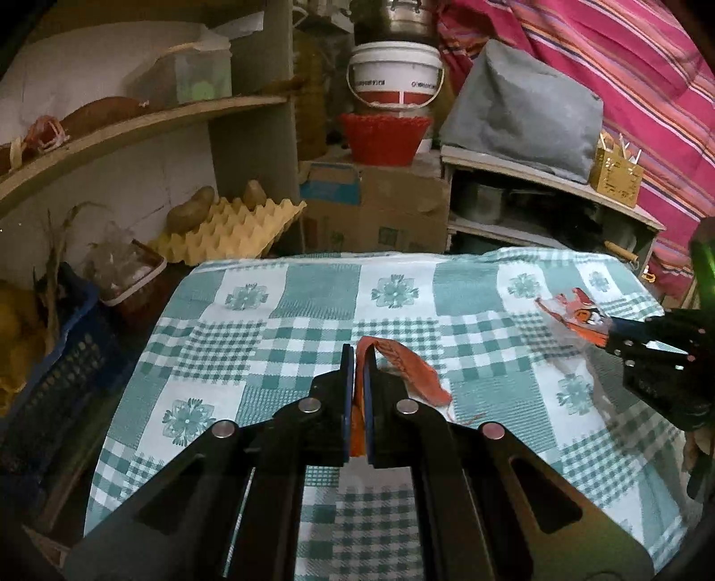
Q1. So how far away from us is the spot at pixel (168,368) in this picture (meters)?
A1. 0.201m

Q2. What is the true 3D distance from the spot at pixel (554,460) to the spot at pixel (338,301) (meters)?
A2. 0.244m

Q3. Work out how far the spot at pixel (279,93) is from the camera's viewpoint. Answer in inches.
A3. 18.8in

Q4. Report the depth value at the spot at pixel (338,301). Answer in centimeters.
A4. 27.6cm

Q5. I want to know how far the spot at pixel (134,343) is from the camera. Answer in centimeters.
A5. 29.5cm

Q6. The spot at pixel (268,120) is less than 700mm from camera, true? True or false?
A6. True

